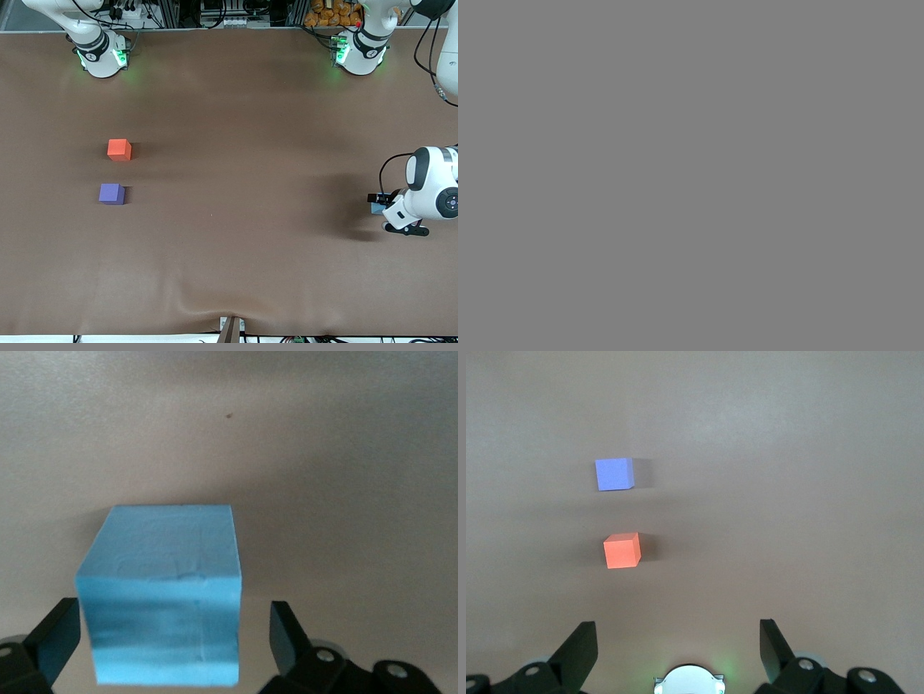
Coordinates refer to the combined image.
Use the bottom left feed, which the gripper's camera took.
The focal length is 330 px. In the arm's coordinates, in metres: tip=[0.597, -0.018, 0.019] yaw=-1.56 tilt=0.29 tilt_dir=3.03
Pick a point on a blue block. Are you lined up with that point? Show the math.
Blue block: at (164, 598)
Where the gripper would land: (175, 619)
Gap right in the image ≈ 0.000 m
Gap up in the image ≈ 0.040 m
Image right, in the arm's axes = (cos(yaw), sin(yaw)) = (cos(-1.56), sin(-1.56)) = (0.011, -1.000)
Image up, in the arm's axes = (-sin(yaw), cos(yaw)) = (1.000, 0.011)
Move = gap right × image right + gap up × image up = 0.000 × (0.011, -1.000) + 0.040 × (1.000, 0.011) = (0.040, 0.000) m
New position = tip + move = (0.597, -0.018) + (0.040, 0.000) = (0.637, -0.018) m
Distance to move = √(0.040² + 0.000²) = 0.040 m
Lined up (within 0.02 m)? 0.040 ≥ 0.02, so no
